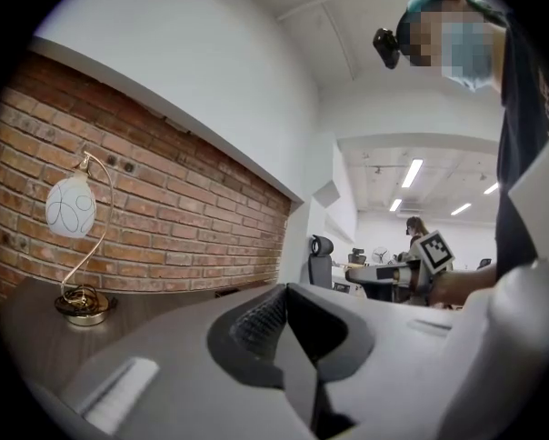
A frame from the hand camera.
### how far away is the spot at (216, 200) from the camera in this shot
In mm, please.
The depth is 640 millimetres.

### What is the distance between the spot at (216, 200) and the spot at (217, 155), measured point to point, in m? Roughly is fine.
They're about 0.22 metres apart.

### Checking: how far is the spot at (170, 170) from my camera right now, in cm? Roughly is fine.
The camera is 46 centimetres from the spot at (170, 170).

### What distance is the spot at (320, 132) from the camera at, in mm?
1290 millimetres or so.

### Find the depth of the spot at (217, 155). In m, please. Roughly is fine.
Its depth is about 0.62 metres.

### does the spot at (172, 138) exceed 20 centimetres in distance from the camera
Yes.

